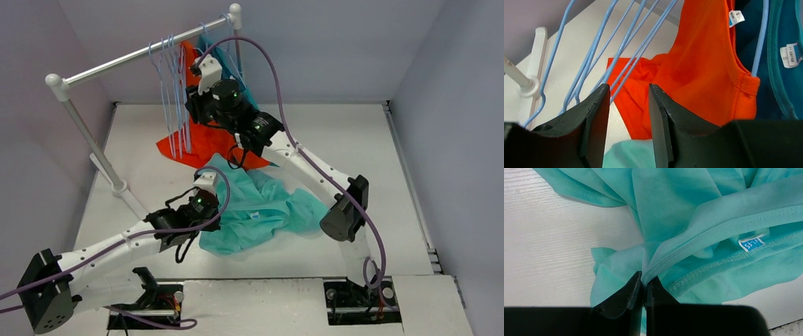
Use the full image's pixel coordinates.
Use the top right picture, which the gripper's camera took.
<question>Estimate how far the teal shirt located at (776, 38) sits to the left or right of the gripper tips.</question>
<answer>Right 0.182 metres</answer>
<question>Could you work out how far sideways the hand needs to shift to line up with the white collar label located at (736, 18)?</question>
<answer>Right 0.122 metres</answer>
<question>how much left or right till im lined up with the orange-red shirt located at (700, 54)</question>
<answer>Right 0.106 metres</answer>
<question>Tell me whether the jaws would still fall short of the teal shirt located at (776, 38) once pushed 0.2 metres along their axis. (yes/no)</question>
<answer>No</answer>
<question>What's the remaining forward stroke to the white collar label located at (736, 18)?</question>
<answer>0.110 metres</answer>
